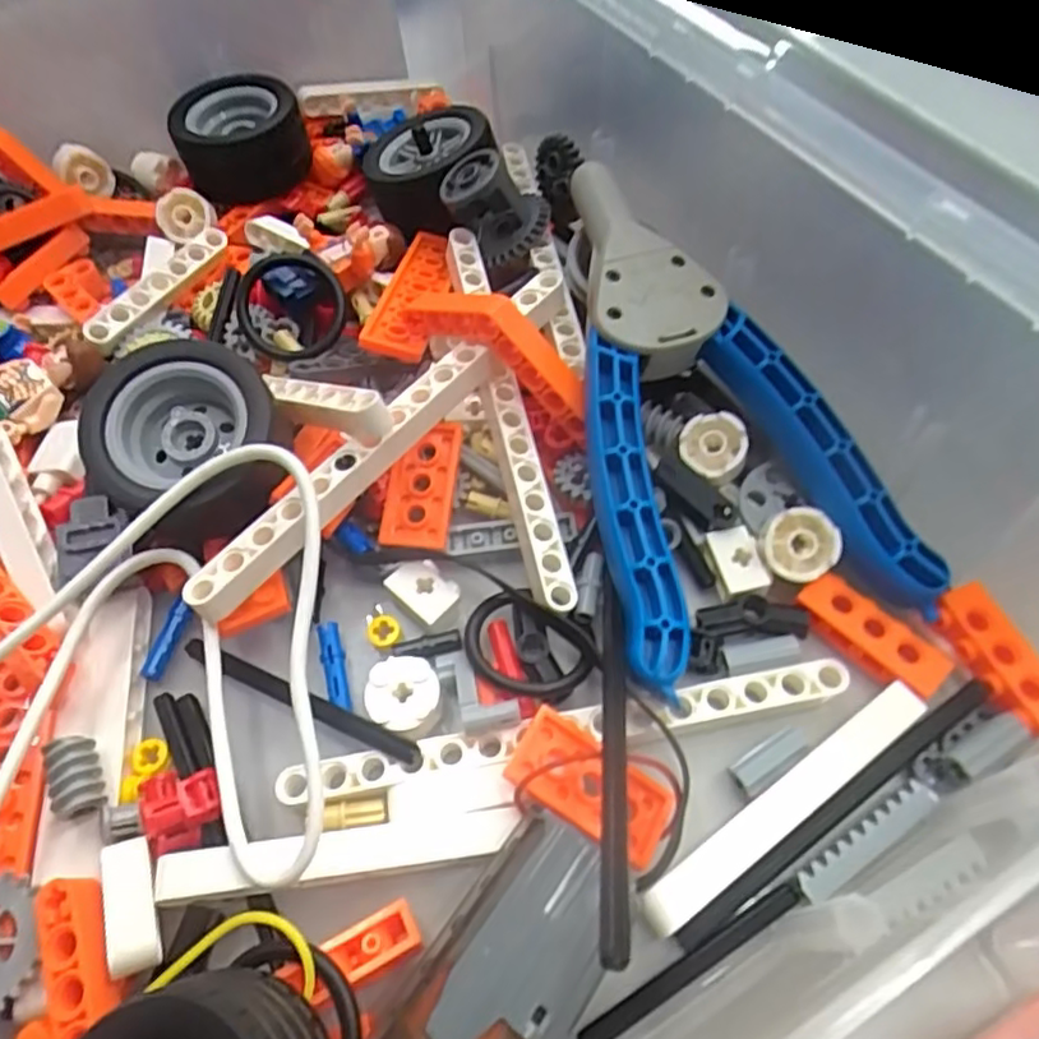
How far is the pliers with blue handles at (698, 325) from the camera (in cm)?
17.5
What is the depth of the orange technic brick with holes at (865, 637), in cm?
16.1
